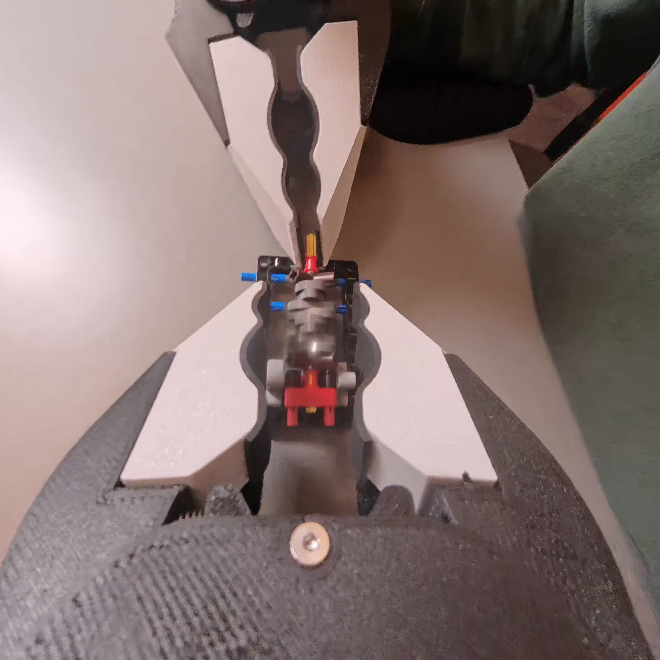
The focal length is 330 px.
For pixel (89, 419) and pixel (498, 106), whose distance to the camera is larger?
pixel (498, 106)

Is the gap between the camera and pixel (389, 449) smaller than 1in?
no

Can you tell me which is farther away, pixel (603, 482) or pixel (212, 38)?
pixel (603, 482)

